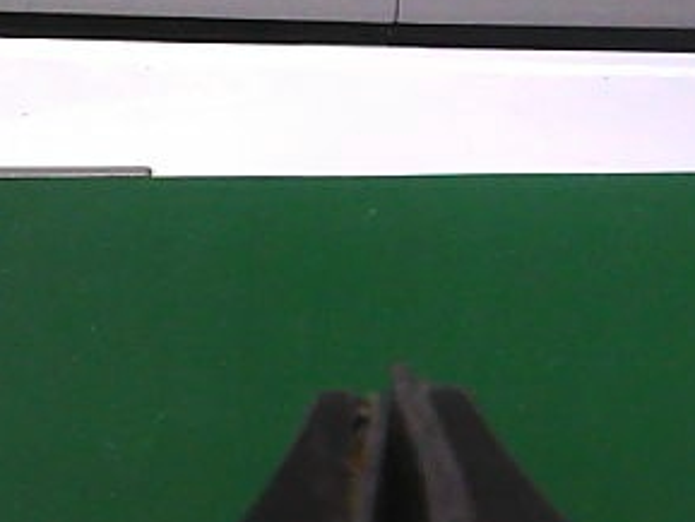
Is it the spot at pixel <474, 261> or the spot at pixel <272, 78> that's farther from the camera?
spot at pixel <272, 78>

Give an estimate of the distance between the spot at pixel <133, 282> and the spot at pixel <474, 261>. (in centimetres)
10.7

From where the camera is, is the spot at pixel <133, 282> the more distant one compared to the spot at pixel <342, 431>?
Yes

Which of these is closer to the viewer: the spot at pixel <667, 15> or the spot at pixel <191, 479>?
spot at pixel <191, 479>

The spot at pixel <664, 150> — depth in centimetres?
54.0

